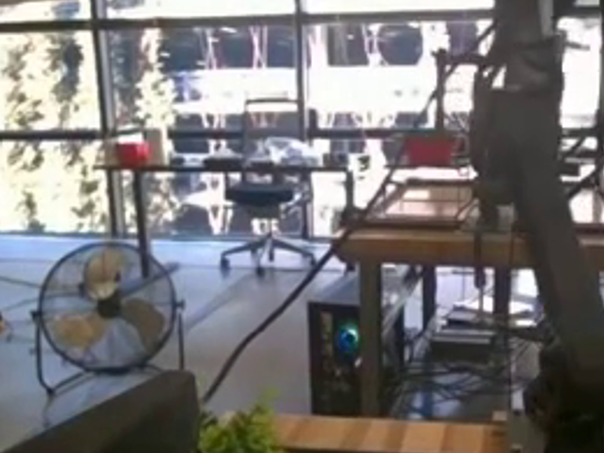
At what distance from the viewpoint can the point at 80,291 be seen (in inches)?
129.01

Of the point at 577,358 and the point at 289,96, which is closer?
the point at 577,358

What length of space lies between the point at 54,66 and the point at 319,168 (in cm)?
192.8

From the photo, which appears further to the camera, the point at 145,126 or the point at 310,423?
the point at 145,126

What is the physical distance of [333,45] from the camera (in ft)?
15.060

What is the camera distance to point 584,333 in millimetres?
614

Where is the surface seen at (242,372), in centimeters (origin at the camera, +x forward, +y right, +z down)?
(315.6, -23.6, 61.2)

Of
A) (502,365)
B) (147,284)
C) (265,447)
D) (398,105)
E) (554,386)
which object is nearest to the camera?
(265,447)

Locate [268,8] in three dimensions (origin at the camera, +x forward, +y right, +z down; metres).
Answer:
(4.680, -0.181, -1.309)

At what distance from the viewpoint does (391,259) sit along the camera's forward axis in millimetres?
1903

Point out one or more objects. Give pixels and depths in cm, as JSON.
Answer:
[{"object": "standing fan", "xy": [110, 310], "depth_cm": 323.0}]

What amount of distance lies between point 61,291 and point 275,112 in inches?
76.30

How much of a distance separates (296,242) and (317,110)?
819 millimetres

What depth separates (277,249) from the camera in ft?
15.735

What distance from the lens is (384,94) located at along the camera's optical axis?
14.840 feet

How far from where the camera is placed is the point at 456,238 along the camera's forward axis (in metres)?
1.873

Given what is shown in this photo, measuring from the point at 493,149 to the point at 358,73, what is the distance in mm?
3957

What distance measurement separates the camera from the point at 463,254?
1.824 m
